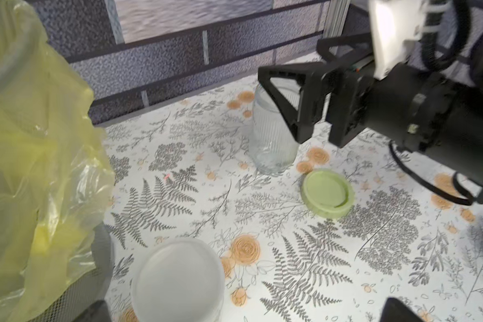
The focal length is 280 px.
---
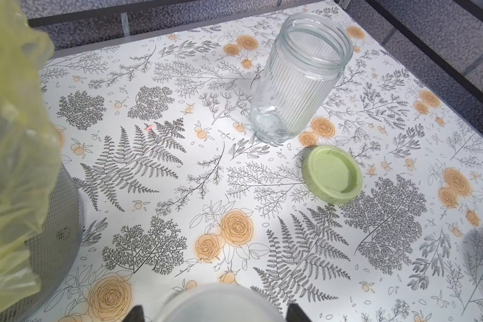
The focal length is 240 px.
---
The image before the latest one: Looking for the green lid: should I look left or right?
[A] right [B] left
A
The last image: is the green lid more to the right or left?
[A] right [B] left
A
